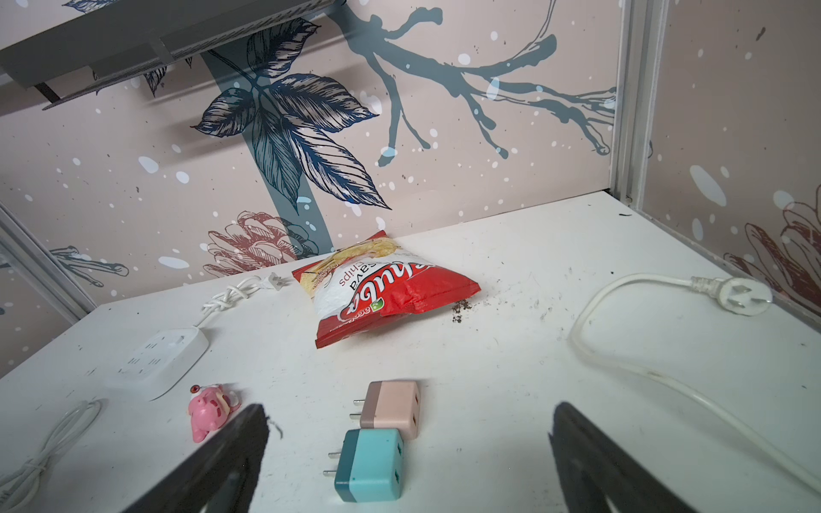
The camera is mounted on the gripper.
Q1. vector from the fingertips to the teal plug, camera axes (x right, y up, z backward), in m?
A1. (-0.028, -0.100, -0.115)

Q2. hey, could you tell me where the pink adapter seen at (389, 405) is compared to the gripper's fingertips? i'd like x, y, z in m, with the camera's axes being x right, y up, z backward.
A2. (-0.016, -0.074, -0.156)

